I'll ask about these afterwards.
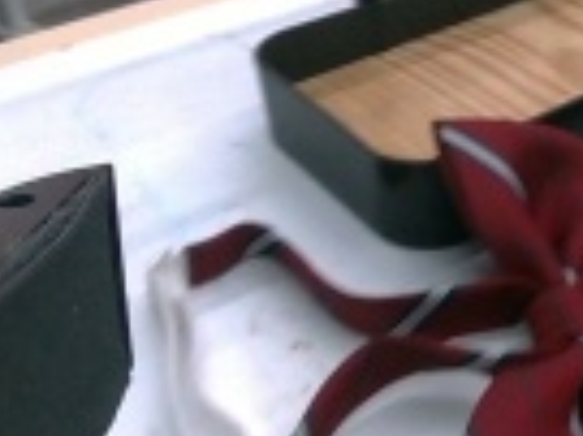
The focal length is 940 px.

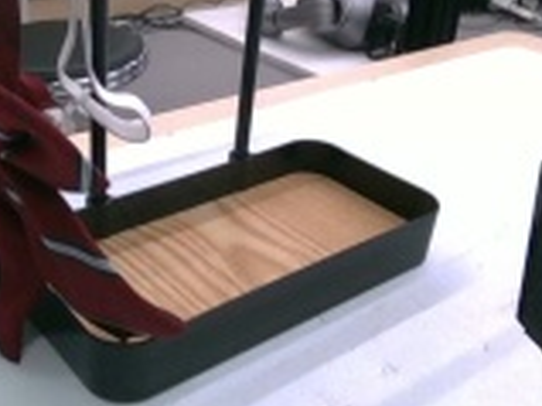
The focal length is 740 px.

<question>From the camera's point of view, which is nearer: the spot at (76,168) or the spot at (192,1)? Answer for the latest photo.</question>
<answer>The spot at (76,168).</answer>
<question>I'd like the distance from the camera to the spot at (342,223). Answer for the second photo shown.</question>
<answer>15.7 inches.</answer>
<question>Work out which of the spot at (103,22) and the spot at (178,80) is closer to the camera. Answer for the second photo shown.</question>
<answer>The spot at (103,22).</answer>
